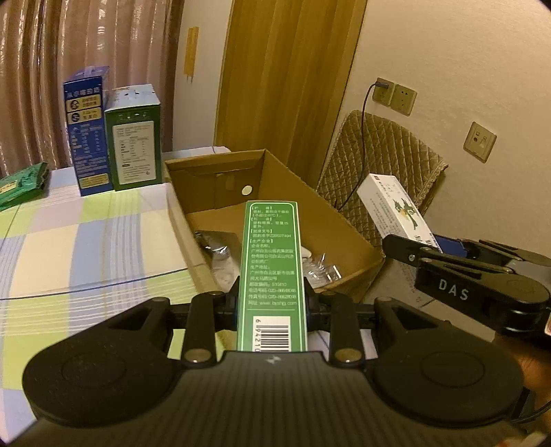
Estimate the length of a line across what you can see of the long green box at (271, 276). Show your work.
True size ~ 2.9 cm
Endpoints: (240, 276), (303, 276)
Apparent size = 303 - 240 = 63 px
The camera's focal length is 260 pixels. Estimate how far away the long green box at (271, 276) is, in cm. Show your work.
Distance = focal length * true size / apparent size = 260 * 2.9 / 63 = 12.0 cm
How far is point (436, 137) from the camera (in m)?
0.64
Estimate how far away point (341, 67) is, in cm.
82.3
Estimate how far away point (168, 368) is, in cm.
5.2
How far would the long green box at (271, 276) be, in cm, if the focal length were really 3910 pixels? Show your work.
Distance = focal length * true size / apparent size = 3910 * 2.9 / 63 = 180.0 cm
